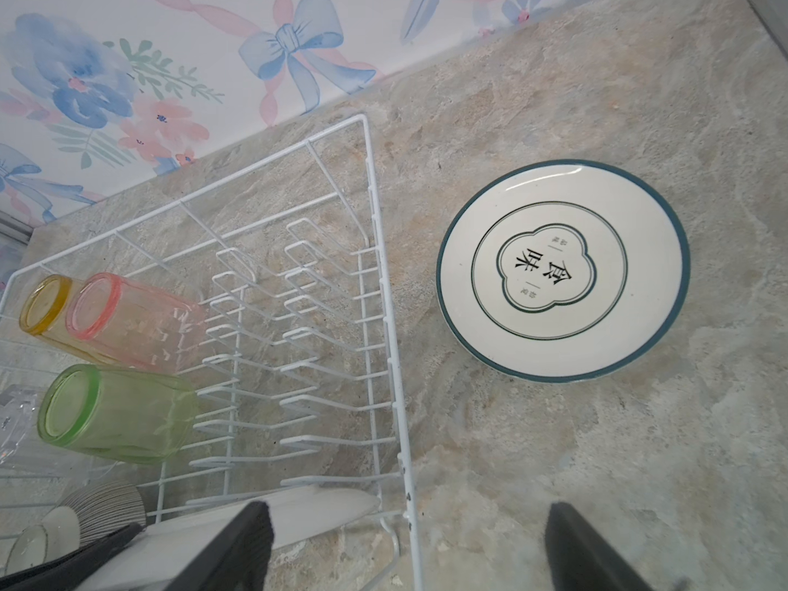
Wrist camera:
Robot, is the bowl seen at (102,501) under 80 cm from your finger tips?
yes
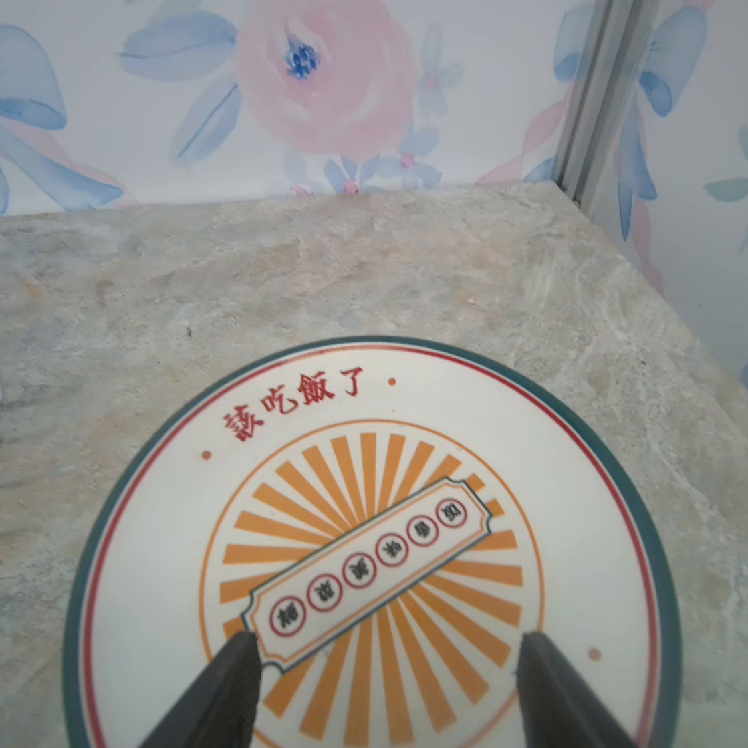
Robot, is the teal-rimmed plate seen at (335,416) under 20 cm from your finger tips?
yes
